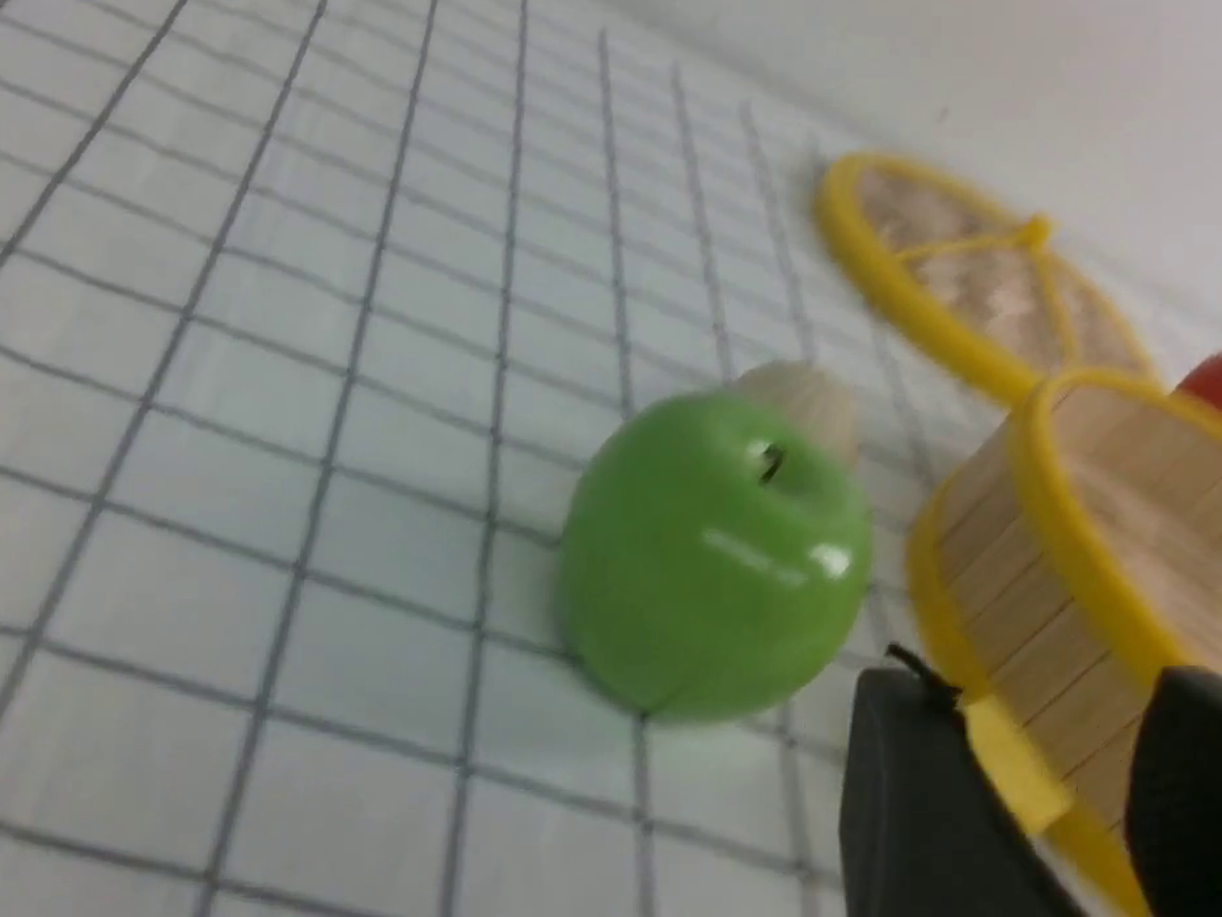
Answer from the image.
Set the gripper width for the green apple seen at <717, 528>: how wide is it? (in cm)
7.6 centimeters.
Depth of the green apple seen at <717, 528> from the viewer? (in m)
0.273 meters.
